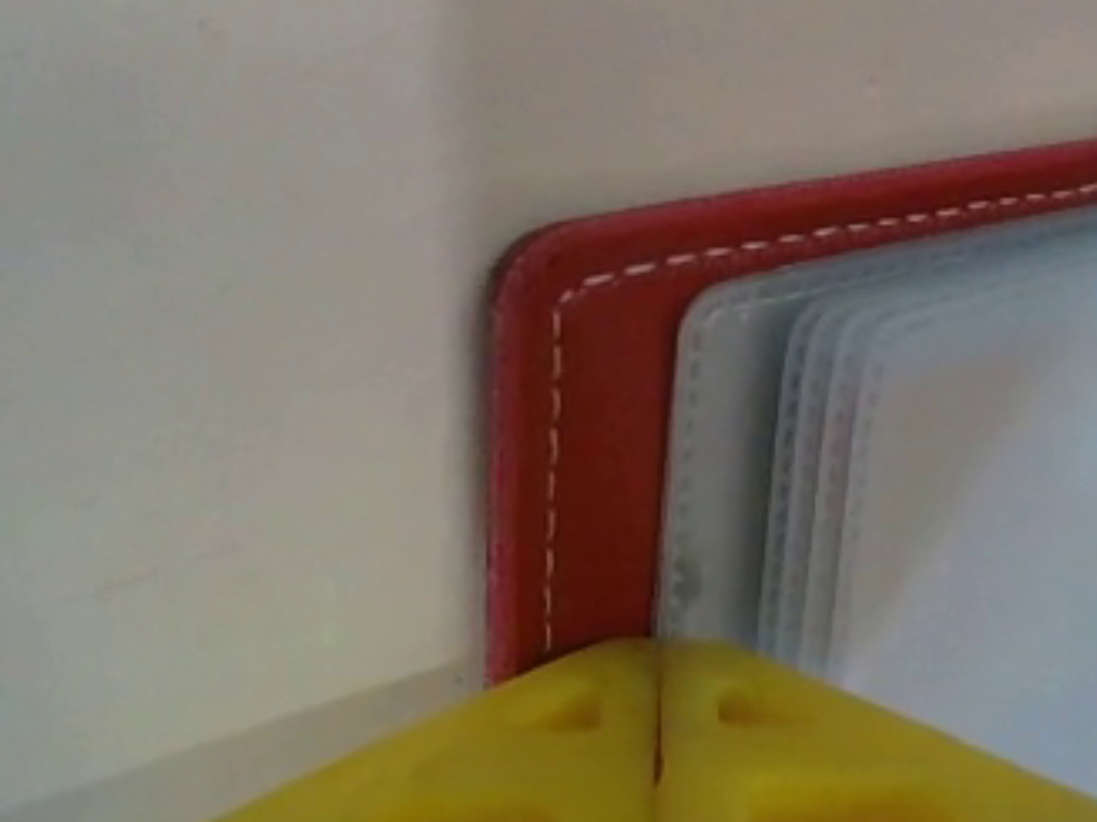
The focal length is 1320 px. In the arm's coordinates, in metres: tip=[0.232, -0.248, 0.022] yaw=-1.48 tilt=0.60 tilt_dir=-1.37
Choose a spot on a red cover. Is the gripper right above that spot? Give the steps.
Red cover: at (595, 290)
Where the gripper would land: (616, 664)
Error right in the image ~ -0.003 m
Error up in the image ~ 0.033 m
Image right, in the arm's axes = (cos(yaw), sin(yaw)) = (cos(-1.48), sin(-1.48)) = (0.091, -0.996)
Image up, in the arm's axes = (-sin(yaw), cos(yaw)) = (0.996, 0.091)
Move = error right * image right + error up * image up = -0.003 * (0.091, -0.996) + 0.033 * (0.996, 0.091) = (0.033, 0.006) m
New position = tip + move = (0.232, -0.248) + (0.033, 0.006) = (0.265, -0.242) m
Distance to move = sqrt(0.033**2 + 0.006**2) = 0.034 m
Lined up (within 0.02 m)? 0.034 >= 0.02, so no
